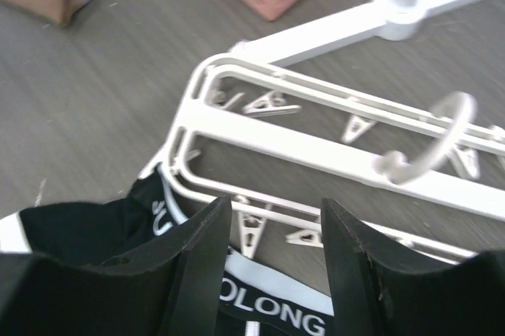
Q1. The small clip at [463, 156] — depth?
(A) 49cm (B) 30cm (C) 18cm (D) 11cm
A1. B

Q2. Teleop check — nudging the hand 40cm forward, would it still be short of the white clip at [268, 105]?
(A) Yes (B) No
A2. B

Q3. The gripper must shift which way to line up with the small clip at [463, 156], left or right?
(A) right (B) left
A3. A

